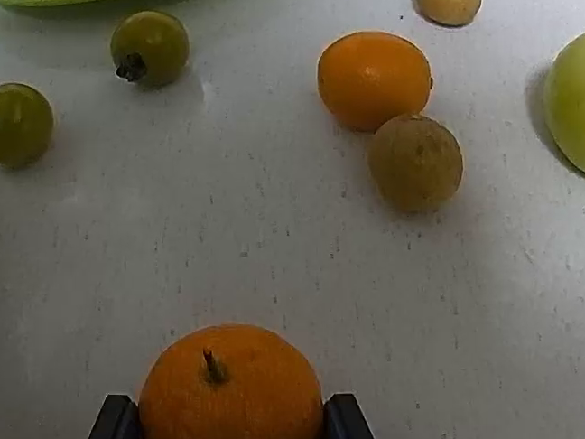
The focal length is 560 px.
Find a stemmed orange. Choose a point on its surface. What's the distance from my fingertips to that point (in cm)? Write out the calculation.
Where the fingertips would meet: at (232, 412), depth ≈ 12.9 cm
Stemmed orange: at (231, 406), depth ≈ 10.3 cm
Forward = object depth - fingertip depth = 10.3 - 12.9 = -2.6 cm
Right of the fingertips ≈ 0.0 cm
Down from the fingertips ≈ -0.9 cm
Distance = sqrt(forward^2 + right^2 + down^2) = sqrt((-2.6)^2 + 0.0^2 + (-0.9)^2) = 2.8 cm
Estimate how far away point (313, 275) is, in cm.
15.4
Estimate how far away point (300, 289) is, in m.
0.152
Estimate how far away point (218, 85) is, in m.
0.195
